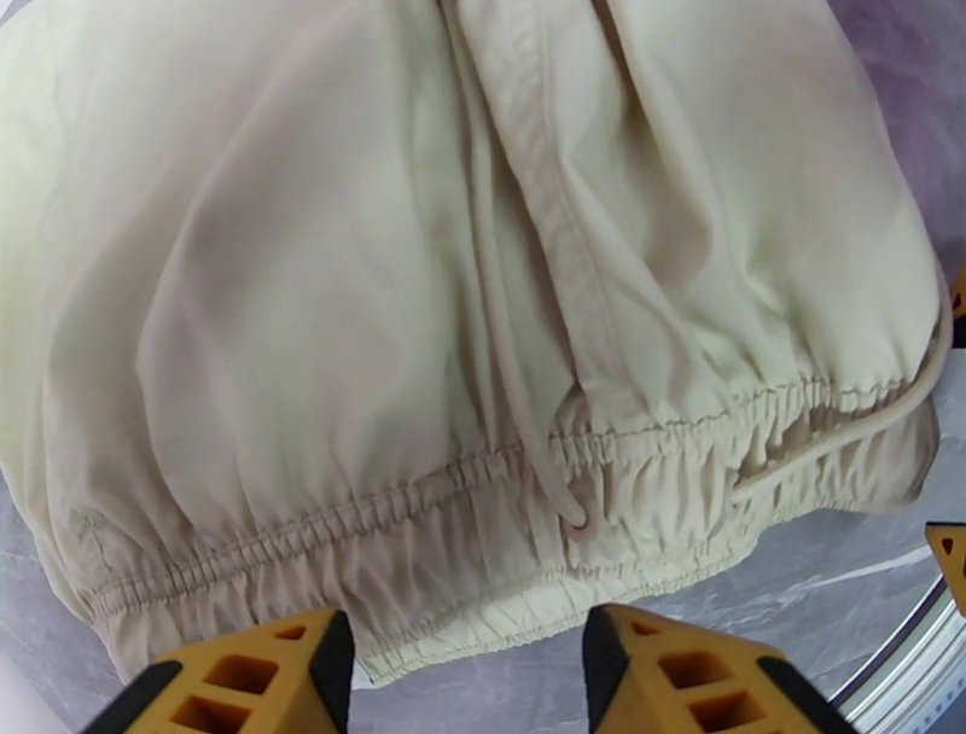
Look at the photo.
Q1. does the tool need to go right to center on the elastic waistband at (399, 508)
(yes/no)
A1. No.

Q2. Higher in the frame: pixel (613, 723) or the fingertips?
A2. The fingertips are higher in the frame.

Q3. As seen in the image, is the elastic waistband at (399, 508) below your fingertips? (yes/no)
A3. No.

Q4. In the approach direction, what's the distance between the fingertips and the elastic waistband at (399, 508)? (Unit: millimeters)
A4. Still 37 millimeters.

